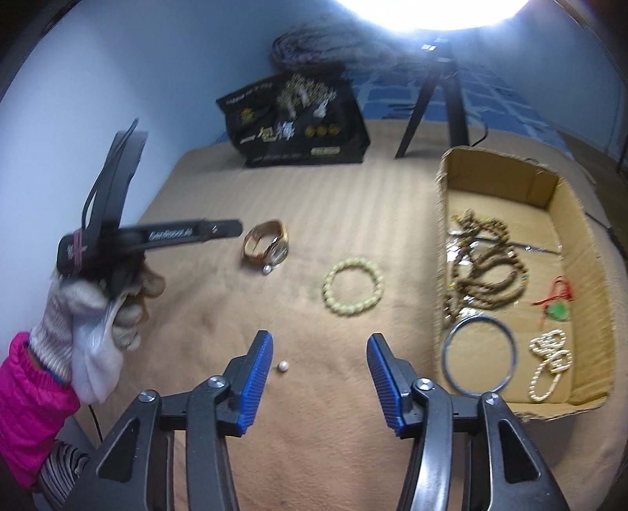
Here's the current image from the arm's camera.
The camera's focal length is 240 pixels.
Do you think the surface at column 498, row 244 or the surface at column 159, row 115 is closer to the camera?
the surface at column 498, row 244
Can you tell me whether the surface at column 320, row 471 or the surface at column 505, row 270 is closer to the camera?
the surface at column 320, row 471
what depth is the surface at column 460, row 389 at
Measure in centimeters. Round it.
roughly 14 centimetres
distance from the surface at column 505, row 270 to the surface at column 159, row 115? Measure in centimeters. Round it.
roughly 80 centimetres
